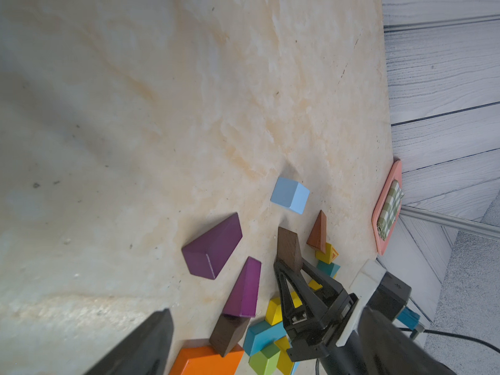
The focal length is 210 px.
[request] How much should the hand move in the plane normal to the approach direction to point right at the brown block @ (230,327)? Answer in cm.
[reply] Left 3.1 cm, down 12.4 cm.
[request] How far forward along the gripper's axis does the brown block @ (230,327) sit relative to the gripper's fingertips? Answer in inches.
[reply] 3.1 in.
